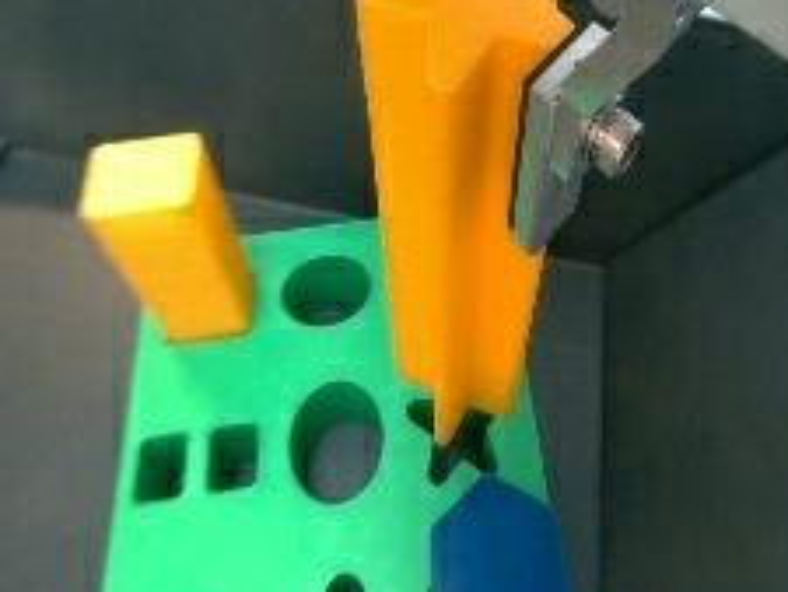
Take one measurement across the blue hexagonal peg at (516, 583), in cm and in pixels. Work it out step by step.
Physical span ≈ 4.4 cm
Edge pixels: (432, 583), (565, 583)
Span in the image = 565 − 432 = 133 px
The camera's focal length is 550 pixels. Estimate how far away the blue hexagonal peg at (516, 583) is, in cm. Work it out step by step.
Distance from the camera = focal length × physical span / span in the image = 550 × 4.4 / 133 = 18.2 cm
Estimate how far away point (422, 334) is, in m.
0.194
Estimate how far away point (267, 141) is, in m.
0.409
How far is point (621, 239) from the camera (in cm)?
39.1
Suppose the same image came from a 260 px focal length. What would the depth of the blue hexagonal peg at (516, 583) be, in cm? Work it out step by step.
Distance from the camera = focal length × physical span / span in the image = 260 × 4.4 / 133 = 8.6 cm
